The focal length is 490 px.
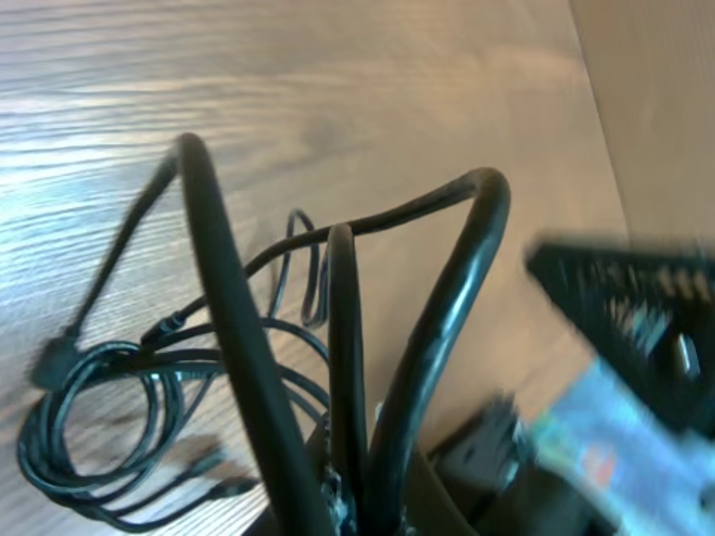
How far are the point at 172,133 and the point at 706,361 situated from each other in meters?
0.336

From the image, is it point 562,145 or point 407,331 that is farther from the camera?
point 562,145

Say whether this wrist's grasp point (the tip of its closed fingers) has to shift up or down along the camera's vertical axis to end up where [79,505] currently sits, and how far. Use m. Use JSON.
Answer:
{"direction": "down", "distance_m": 0.108}

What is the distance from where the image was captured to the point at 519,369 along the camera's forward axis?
1.807ft

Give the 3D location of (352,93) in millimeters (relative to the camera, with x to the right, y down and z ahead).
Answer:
(-5, -161, 446)

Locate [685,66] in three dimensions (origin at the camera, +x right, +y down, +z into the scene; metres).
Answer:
(0.440, -0.271, 0.628)

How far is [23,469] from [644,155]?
0.805m

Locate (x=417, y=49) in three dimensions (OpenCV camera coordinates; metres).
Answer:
(0.063, -0.229, 0.504)

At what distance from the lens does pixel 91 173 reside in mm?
314

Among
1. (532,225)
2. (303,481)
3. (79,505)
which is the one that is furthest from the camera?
(532,225)

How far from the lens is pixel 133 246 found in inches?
12.77

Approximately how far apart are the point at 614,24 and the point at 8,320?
787 mm

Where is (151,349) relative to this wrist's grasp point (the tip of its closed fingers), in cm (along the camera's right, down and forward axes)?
(-13.8, 2.0, 22.8)

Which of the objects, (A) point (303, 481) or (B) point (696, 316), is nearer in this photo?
(A) point (303, 481)

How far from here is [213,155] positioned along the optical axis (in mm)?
363

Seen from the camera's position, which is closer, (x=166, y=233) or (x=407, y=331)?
(x=166, y=233)

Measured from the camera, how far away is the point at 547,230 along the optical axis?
2.011ft

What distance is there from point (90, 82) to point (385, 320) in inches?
11.38

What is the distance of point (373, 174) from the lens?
1.480ft

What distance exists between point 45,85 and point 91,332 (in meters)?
0.156

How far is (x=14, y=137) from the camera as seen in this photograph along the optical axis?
0.291 meters

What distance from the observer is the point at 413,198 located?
0.478 m

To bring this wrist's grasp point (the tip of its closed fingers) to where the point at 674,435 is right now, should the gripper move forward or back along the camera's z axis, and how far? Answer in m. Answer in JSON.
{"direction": "forward", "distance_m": 0.044}

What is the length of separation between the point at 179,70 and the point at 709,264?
0.346 m

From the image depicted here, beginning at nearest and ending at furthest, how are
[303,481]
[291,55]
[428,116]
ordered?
[303,481] → [291,55] → [428,116]

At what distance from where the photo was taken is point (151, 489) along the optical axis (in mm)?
315

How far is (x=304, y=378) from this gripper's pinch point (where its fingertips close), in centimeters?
29.3
